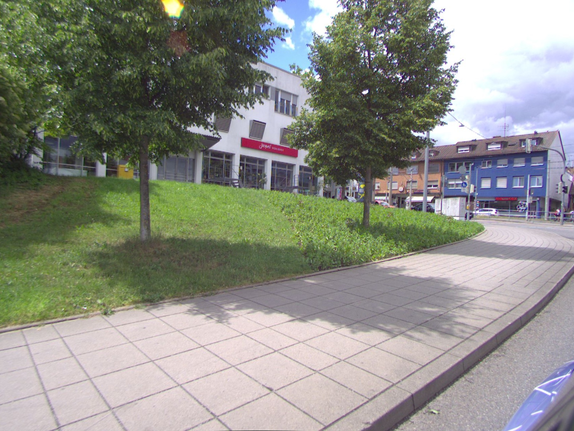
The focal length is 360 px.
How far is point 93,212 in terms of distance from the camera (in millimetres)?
9931

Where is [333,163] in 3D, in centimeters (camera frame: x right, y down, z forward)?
(167, -182, 1312)

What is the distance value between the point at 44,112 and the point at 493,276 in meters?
8.42

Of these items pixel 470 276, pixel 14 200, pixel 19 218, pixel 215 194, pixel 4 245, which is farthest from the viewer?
pixel 215 194

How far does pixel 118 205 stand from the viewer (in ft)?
36.9

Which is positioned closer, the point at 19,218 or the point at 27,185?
the point at 19,218

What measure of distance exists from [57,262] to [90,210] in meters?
5.10

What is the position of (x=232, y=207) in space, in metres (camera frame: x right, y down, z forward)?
(-2.16, -0.29, 13.92)

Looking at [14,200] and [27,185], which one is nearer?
[14,200]

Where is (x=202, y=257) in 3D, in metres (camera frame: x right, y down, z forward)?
(-1.63, 0.79, 6.80)

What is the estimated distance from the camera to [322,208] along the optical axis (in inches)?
633

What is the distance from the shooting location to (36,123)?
5075 mm

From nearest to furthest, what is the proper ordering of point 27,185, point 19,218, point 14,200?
point 19,218, point 14,200, point 27,185

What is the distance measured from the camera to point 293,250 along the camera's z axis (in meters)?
8.30

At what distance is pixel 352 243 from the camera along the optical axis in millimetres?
9047

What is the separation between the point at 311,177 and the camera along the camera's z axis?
33513 millimetres

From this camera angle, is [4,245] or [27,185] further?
[27,185]

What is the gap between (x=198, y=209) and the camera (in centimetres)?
1223

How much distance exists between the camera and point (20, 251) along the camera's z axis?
579 cm

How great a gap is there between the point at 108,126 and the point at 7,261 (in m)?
2.56

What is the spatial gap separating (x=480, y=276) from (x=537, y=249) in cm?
598

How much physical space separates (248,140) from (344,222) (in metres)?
20.6

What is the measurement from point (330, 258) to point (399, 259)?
222 cm
